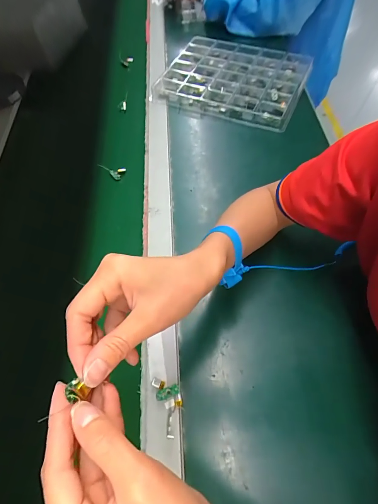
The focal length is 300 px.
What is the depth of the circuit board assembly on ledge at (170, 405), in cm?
34.8
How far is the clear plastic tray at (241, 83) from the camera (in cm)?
67.9
